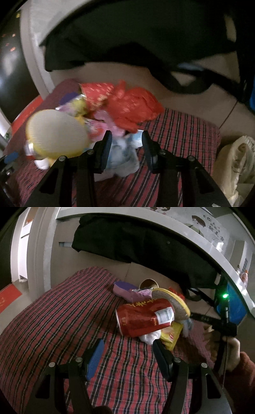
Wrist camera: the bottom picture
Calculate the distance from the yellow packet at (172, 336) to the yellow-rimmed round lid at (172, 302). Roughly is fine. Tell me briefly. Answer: The distance is about 3 in.
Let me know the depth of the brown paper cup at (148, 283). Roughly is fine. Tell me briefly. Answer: 12 in.
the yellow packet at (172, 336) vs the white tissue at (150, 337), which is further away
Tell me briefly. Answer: I think the yellow packet.
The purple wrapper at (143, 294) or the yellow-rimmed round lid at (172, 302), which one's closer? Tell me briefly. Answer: the yellow-rimmed round lid
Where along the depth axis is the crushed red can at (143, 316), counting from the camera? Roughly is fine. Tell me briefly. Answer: The crushed red can at (143, 316) sits about 6 in away.
